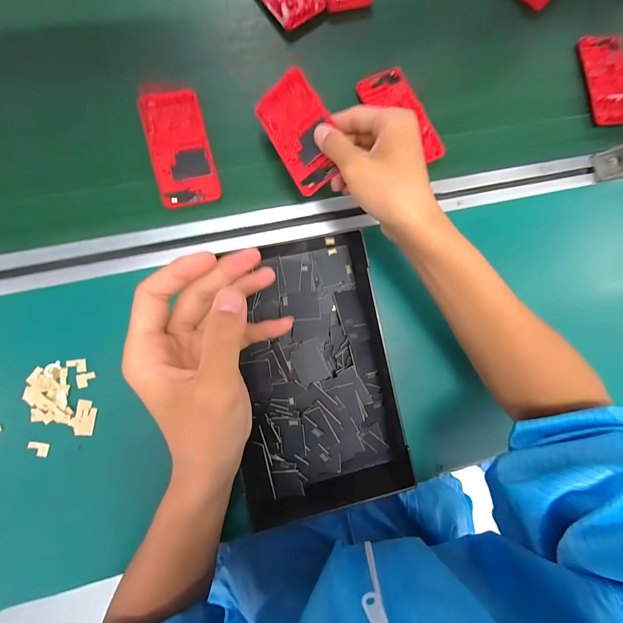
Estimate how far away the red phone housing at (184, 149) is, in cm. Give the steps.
Endpoints: (165, 91), (193, 205)
Real span ≈ 12.8 cm
Apparent span = √((193 − 165)² + (205 − 91)²) = 117 px
Focal length ≈ 300 px
Distance from the camera = focal length × real span / apparent span = 300 × 12.8 / 117 = 32.8 cm
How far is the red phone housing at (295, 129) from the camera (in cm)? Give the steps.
Endpoints: (273, 85), (329, 180)
Real span ≈ 11.3 cm
Apparent span = √((329 − 273)² + (180 − 85)²) = 110 px
Distance from the camera = focal length × real span / apparent span = 300 × 11.3 / 110 = 30.8 cm
